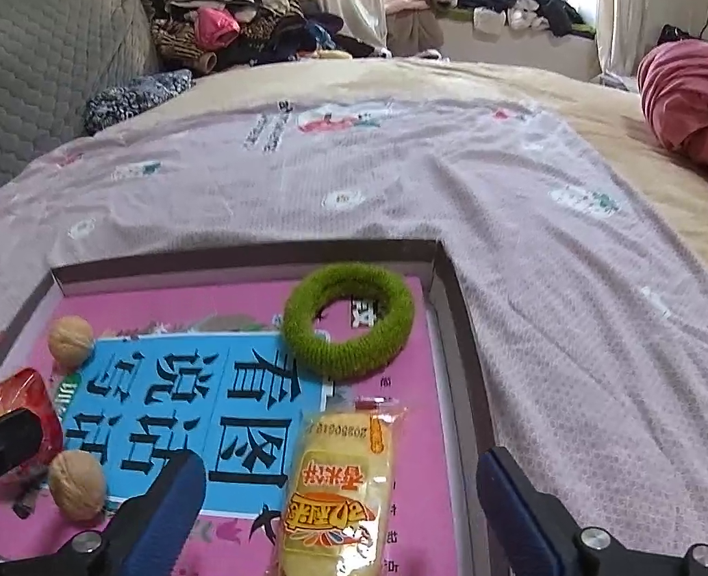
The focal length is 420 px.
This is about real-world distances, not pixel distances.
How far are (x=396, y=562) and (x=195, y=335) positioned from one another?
0.18 meters

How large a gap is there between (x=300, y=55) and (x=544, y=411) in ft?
5.55

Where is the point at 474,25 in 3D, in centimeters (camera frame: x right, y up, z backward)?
(72.5, 160.8, -211.6)

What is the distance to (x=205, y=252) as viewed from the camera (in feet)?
0.92

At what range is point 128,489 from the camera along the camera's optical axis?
167 mm

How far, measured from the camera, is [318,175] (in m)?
0.41

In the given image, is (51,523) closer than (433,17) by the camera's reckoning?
Yes

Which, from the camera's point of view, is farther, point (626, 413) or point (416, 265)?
point (416, 265)

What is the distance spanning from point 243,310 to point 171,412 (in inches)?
3.32

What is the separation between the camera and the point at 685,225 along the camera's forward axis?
361 mm

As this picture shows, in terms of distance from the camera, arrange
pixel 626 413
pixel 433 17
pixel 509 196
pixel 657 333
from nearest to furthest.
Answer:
pixel 626 413, pixel 657 333, pixel 509 196, pixel 433 17

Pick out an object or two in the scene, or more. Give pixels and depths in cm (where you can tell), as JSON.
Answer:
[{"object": "shallow grey tray", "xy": [475, 404], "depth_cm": 18.1}, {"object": "green fuzzy ring", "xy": [348, 319]}, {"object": "wrapped toy egg", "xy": [13, 404]}, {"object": "yellow snack packet", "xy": [338, 510], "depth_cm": 13.4}]

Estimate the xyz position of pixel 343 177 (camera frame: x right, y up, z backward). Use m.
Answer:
(-0.010, 0.107, -0.398)

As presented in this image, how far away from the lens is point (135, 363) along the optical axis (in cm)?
23.3

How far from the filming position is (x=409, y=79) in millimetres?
947

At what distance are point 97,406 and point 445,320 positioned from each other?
0.21 meters

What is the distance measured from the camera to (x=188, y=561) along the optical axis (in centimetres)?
14.1

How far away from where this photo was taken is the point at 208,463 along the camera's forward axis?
181 millimetres
